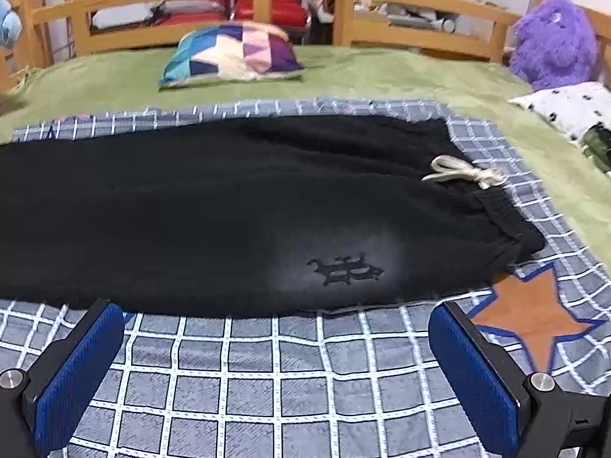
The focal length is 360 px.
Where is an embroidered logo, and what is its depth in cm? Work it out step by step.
Pixel: (346, 270)
Edge pixels: (315, 272), (378, 267)
Size in the image = √((378 − 315)² + (272 − 267)²) = 63 px
True size ≈ 6.6 cm
Depth = focal length × true size ÷ size in the image = 360 × 6.6 ÷ 63 = 37.7 cm
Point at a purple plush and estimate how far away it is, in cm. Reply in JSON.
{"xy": [552, 43], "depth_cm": 87.3}
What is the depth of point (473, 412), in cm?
7.6
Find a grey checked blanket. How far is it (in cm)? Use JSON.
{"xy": [270, 416], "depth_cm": 24.4}
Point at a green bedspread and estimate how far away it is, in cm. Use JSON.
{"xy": [386, 78], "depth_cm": 95.1}
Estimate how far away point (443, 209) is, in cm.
41.7
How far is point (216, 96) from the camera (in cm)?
79.7
